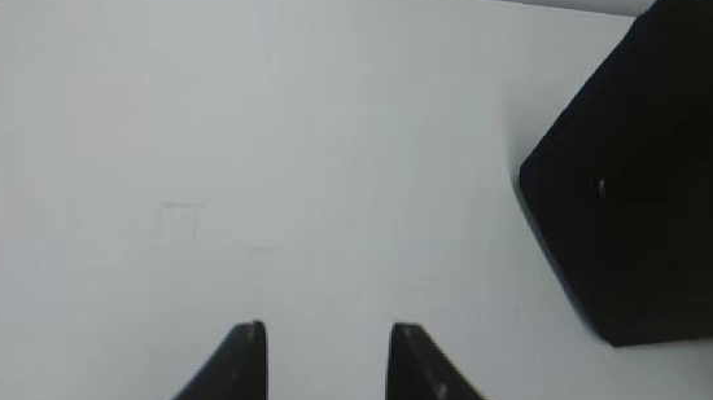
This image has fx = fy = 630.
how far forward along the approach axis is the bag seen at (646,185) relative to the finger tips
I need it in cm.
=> about 23.3 centimeters
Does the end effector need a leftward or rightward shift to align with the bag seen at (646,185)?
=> right
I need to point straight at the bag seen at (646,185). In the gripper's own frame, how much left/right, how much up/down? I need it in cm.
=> right: 17.6 centimeters; down: 4.3 centimeters
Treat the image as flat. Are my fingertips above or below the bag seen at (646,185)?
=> below
